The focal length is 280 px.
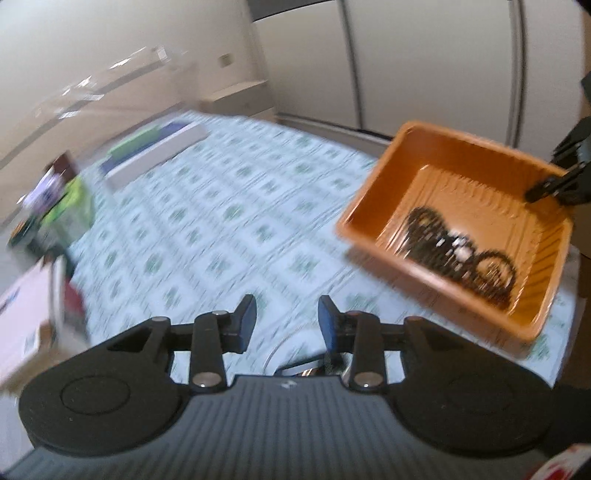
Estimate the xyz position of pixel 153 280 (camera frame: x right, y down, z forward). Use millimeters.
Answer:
(-213, 73, 394)

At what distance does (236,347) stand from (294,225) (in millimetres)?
331

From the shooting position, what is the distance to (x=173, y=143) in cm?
76.3

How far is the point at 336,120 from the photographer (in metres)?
1.60

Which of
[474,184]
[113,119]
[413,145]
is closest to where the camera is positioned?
[474,184]

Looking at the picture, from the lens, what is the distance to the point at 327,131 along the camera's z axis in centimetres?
168.0

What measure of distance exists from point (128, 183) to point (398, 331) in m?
0.82

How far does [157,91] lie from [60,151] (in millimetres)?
719

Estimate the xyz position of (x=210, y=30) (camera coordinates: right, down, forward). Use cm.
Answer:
(-54.1, -140.6, 146.3)

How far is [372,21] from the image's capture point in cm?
96.8

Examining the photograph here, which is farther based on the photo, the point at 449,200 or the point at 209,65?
the point at 209,65

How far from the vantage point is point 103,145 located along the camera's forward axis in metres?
1.33

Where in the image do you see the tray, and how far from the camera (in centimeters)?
(476, 142), 27.8 centimeters

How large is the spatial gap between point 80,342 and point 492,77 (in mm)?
1411

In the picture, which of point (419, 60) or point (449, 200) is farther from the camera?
point (419, 60)

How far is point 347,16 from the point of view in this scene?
1043 mm

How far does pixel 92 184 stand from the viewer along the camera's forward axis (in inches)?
32.33

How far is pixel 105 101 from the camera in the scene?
123.2 centimetres
